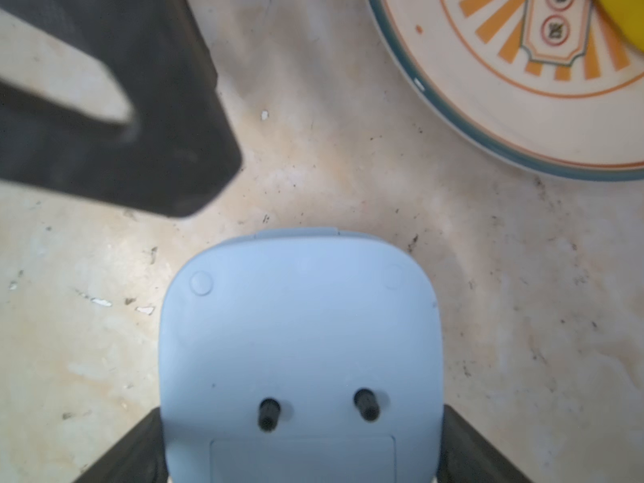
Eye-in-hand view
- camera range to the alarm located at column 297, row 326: 7.6 cm
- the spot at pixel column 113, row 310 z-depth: 12.2 cm
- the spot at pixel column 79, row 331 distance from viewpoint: 12.1 cm
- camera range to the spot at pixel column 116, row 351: 12.2 cm
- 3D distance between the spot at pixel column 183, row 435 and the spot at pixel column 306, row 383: 3.8 cm
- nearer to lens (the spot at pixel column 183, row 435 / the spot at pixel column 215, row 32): the spot at pixel column 183, row 435
